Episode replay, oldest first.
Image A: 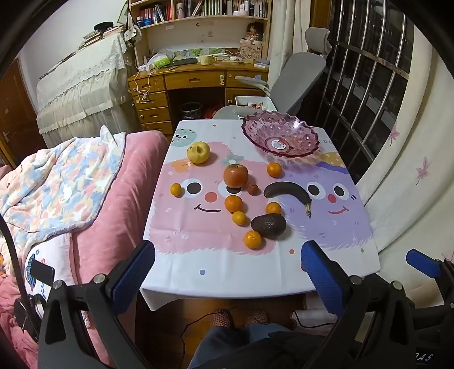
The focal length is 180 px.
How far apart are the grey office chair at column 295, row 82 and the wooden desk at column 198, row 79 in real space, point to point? approx 30.3 in
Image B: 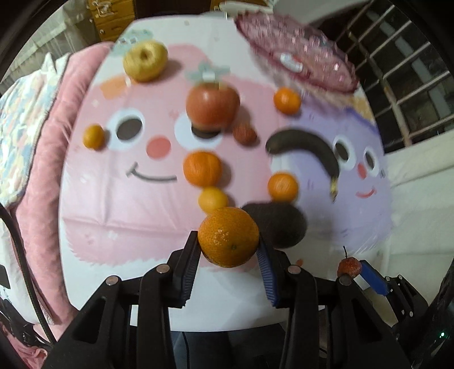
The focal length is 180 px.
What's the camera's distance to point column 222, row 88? About 7.1 in.
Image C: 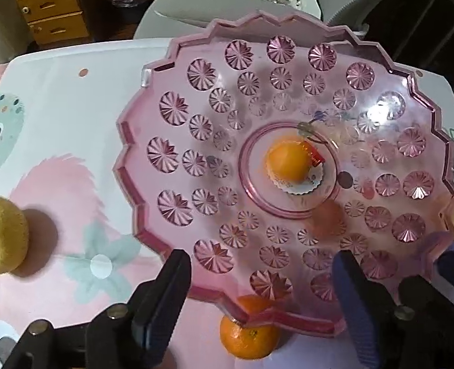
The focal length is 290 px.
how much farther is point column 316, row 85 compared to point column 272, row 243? It's 1.9 in farther away.
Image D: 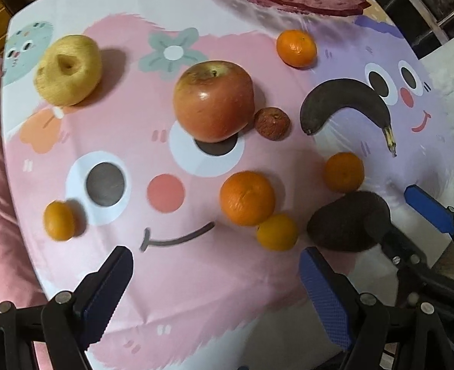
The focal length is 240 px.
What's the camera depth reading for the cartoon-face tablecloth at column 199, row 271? It's 7.7 in away.
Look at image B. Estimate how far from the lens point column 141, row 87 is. Maybe 8.6 in.
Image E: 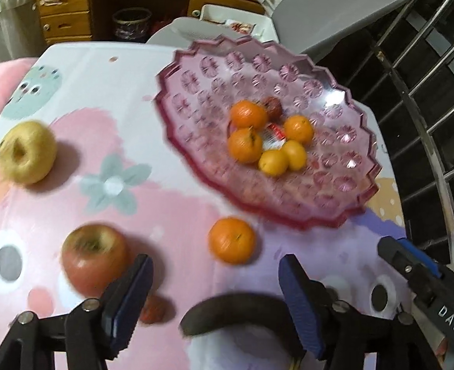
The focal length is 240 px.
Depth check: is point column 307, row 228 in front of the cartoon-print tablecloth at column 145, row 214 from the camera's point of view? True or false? True
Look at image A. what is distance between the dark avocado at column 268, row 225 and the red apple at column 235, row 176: approx 6.1 in
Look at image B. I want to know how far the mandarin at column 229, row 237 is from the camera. Looks like 3.7 in.
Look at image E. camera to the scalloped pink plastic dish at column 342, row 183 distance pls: It's 10.0 in away.
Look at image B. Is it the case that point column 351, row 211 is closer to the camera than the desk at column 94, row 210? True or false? False
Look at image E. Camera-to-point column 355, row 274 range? Approximately 10.1 in.
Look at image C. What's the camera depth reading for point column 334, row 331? Somewhere near 5.7 in.
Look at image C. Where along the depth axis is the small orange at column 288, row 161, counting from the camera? 9.3 in, roughly.
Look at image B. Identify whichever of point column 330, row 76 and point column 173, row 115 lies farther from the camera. It would be point column 330, row 76.
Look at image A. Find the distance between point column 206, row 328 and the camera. Point column 206, row 328 sits about 30.0 in away.
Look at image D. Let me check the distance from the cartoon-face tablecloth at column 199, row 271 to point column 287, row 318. About 4.1 in.
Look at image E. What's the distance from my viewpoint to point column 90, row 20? Somewhere near 32.9 in.
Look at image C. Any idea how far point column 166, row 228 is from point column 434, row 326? Just about 6.0 in.
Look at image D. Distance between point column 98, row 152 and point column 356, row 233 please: Roughly 9.4 in.
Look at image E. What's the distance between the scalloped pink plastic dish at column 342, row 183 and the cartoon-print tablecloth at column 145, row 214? That's roughly 8.6 in.
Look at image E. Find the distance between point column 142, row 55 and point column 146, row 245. Close to 11.5 in.
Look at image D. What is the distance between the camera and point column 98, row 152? Depth: 7.6 in.
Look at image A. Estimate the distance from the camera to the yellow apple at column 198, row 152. I'd say 20.2 in.
